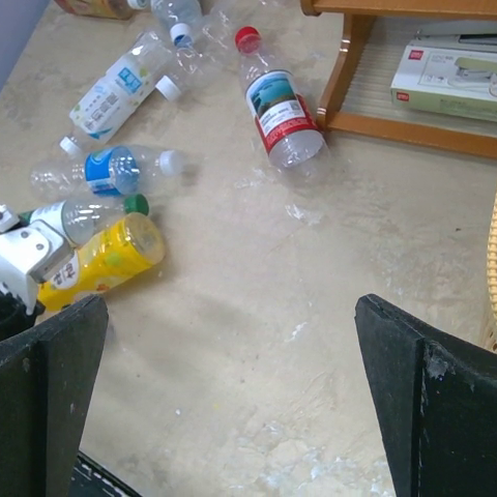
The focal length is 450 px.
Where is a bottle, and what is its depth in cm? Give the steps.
Position in the image: (124, 251)
Edge pixels: (85, 244), (112, 287)
Apparent size = √((112 - 85)² + (287 - 244)²) = 51 px
Actual size ≈ 6.0 cm
Depth = focal length × actual size / apparent size = 450 × 6.0 / 51 = 52.9 cm
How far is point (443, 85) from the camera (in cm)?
43.2
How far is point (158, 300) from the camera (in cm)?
54.8
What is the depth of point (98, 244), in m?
0.521
